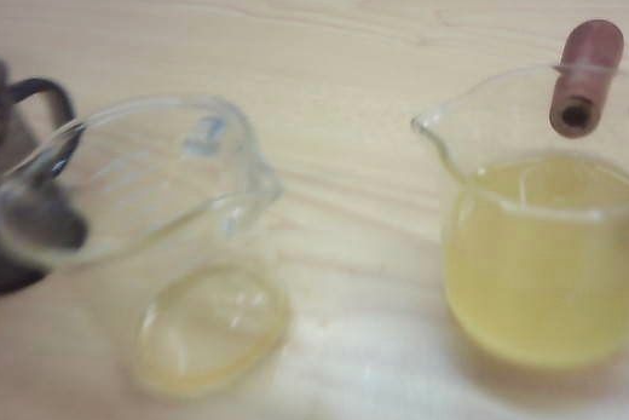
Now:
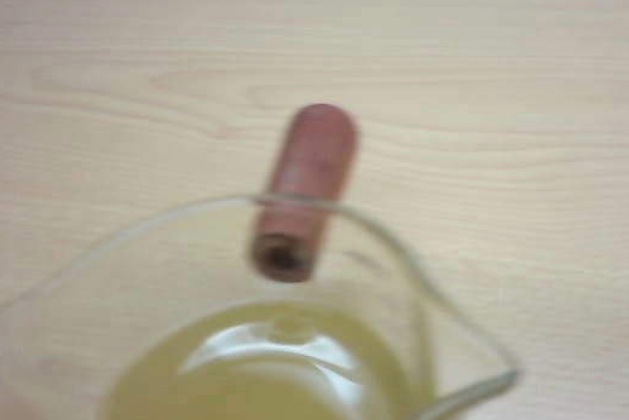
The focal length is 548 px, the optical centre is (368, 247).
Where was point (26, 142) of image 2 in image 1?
[274, 44]
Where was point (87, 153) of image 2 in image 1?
[321, 52]
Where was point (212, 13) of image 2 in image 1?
out of view
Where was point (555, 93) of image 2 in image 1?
out of view
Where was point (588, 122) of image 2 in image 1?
out of view
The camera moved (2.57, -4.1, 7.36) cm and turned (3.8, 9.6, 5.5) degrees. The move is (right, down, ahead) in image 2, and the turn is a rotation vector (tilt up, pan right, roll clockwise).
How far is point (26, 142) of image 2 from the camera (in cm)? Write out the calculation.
In image 1: (274, 44)
Lens distortion: small
Corrected for the turn = (274, 44) rotated by (-3.8, -9.6, -5.5) degrees = (161, 91)
Shift in x = 161 - 26 = 135 px
Pixels from centre = 161 - 368 = -207 px
Depth = (focal length · move right - pixels from centre · move ahead) / shift = (548 · 2.57 - (-207) · 7.36) / 135 = (1408.36 - (-1523.52)) / 135 = 2931.88 / 135 = 21.7 cm
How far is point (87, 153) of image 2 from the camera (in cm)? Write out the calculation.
In image 1: (321, 52)
Lens distortion: small
Corrected for the turn = (321, 52) rotated by (-3.8, -9.6, -5.5) degrees = (211, 97)
Shift in x = 211 - 87 = 124 px
Pixels from centre = 211 - 368 = -157 px
Depth = (focal length · move right - pixels from centre · move ahead) / shift = (548 · 2.57 - (-157) · 7.36) / 124 = (1408.36 - (-1155.52)) / 124 = 2563.88 / 124 = 20.7 cm
